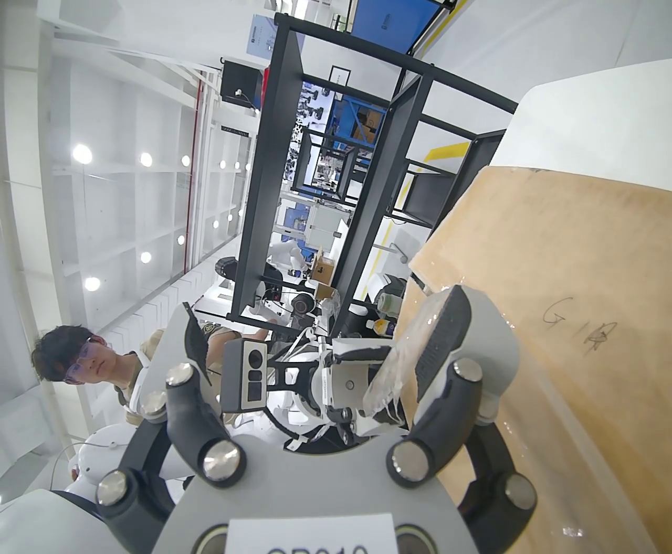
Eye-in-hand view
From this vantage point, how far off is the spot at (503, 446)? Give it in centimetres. 7.4
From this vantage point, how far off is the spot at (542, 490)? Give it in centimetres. 10.7
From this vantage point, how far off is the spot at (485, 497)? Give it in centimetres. 6.5
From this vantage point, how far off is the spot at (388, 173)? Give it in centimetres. 63.6
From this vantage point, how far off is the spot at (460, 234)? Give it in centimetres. 23.3
